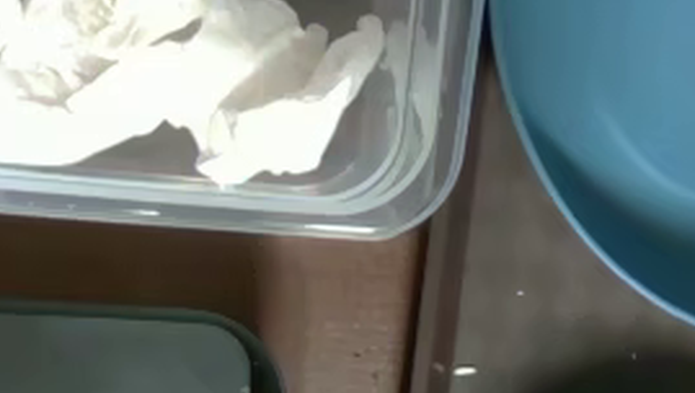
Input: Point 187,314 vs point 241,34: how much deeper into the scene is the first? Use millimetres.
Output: 42 mm
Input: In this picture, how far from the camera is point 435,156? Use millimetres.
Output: 264 mm
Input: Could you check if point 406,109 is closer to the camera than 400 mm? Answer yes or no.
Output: yes
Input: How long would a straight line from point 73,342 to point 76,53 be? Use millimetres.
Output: 83 mm
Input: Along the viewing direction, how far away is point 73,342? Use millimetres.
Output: 260 mm
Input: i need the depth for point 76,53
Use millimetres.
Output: 237 mm
